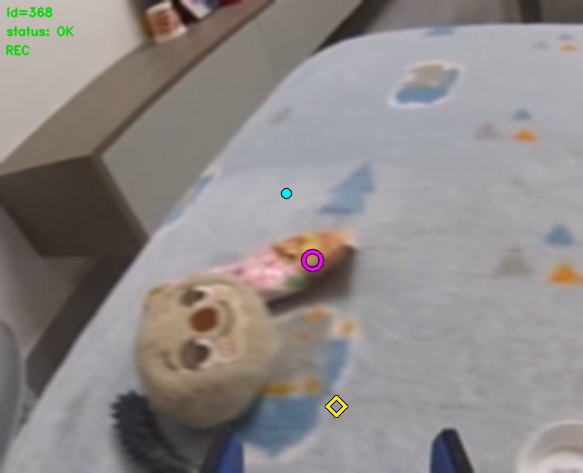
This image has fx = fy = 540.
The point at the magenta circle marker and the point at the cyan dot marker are 0.097 m apart.
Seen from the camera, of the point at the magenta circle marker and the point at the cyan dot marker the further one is the point at the cyan dot marker.
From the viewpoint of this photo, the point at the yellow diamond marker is 0.227 m away.
